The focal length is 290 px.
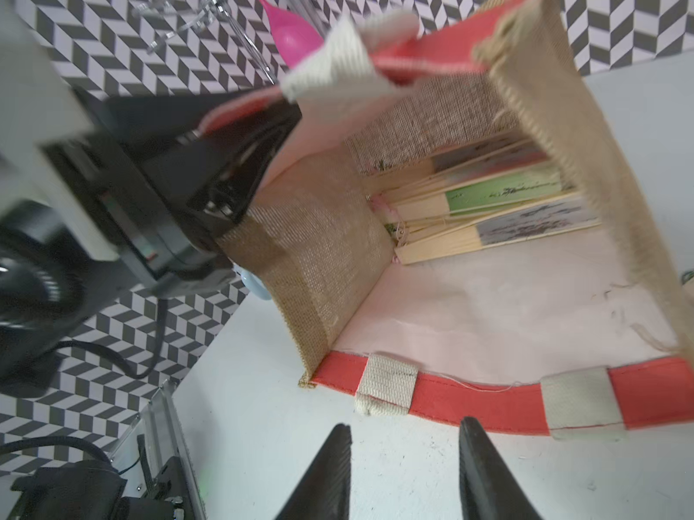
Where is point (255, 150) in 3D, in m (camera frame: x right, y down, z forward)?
(-0.045, -0.051, 0.150)

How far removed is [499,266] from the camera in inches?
10.44

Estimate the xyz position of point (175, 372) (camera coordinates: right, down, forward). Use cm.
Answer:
(-31.5, 19.6, 57.0)

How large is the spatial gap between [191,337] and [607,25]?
77.2 cm

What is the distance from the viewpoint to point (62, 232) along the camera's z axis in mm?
129

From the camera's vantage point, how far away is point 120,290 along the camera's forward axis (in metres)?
0.15

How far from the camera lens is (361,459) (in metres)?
0.25

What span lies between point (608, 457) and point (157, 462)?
50.8cm

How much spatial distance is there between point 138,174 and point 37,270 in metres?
0.05

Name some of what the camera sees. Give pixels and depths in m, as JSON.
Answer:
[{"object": "tote bag", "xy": [332, 251], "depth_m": 0.240}, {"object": "bench", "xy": [265, 450], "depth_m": 0.323}, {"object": "folding fans", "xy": [503, 198], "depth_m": 0.243}]

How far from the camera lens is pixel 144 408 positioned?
53.1 cm

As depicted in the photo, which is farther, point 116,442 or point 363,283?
point 116,442

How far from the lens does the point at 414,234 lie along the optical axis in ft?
0.98

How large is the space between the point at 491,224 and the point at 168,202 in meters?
0.24

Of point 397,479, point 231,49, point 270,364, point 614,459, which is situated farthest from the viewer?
point 231,49

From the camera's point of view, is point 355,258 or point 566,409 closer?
point 566,409

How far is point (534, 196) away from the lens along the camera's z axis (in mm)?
231

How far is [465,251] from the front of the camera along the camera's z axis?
28.5cm
